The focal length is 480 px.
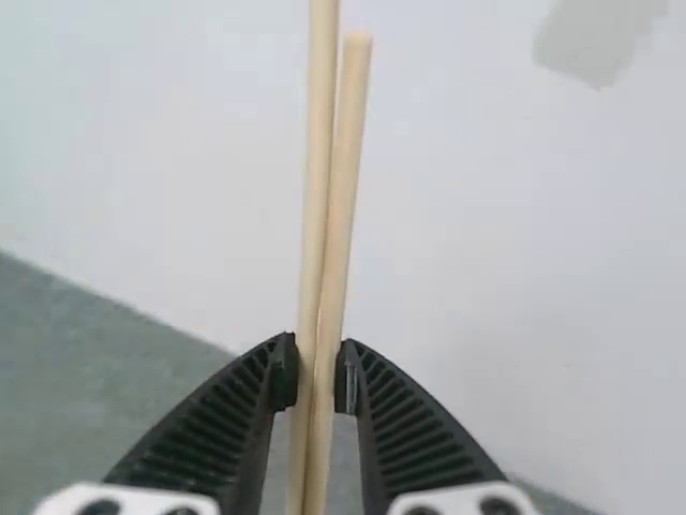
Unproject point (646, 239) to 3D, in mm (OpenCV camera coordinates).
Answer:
(208, -13, 345)

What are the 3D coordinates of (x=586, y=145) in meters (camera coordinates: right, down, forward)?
(0.157, -0.076, 0.327)

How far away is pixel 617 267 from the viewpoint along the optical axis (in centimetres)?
36.0

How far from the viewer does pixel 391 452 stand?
3.41 inches

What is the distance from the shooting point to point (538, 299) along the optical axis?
1.276 ft

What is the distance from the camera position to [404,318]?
0.433m

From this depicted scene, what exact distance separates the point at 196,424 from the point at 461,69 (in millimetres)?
301

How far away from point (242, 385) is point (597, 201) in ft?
1.036

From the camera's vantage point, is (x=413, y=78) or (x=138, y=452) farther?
(x=413, y=78)

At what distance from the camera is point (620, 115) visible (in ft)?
1.031

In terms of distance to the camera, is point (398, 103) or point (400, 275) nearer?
point (398, 103)

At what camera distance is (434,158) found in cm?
35.8

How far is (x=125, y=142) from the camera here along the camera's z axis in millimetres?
421

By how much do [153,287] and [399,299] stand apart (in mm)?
248

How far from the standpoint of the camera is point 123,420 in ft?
1.287

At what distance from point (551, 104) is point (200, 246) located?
31.6 centimetres

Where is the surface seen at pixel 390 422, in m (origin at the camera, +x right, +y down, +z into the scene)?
(0.007, 0.032, 0.094)

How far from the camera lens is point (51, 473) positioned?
0.345 m

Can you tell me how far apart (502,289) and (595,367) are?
10.5 cm

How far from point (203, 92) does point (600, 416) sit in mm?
433

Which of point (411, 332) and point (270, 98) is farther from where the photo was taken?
point (411, 332)

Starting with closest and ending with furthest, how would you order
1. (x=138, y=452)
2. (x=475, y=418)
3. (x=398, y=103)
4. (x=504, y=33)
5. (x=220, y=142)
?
(x=138, y=452) → (x=504, y=33) → (x=398, y=103) → (x=220, y=142) → (x=475, y=418)

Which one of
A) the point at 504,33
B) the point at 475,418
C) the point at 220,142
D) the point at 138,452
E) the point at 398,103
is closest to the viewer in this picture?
the point at 138,452
